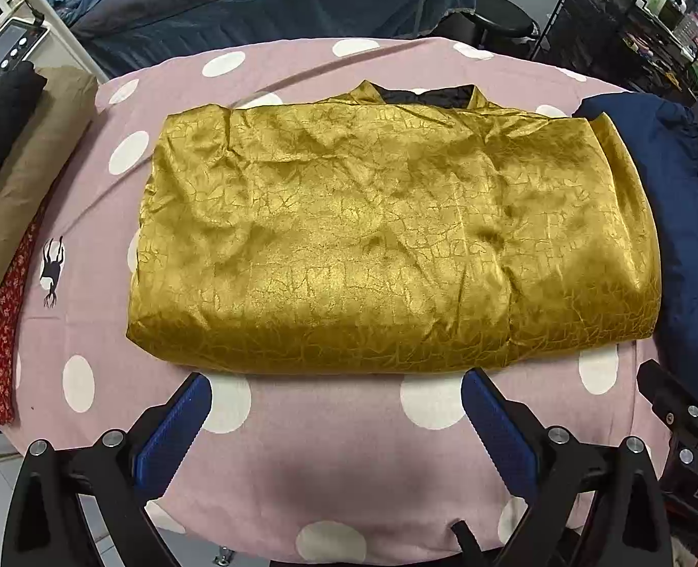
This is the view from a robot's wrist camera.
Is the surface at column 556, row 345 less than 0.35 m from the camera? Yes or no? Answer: yes
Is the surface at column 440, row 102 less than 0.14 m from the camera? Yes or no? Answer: no
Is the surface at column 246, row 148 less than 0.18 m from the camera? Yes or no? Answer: no
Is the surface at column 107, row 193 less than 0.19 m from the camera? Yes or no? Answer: no
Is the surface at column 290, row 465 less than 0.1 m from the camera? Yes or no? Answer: no
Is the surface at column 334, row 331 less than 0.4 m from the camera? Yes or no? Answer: yes
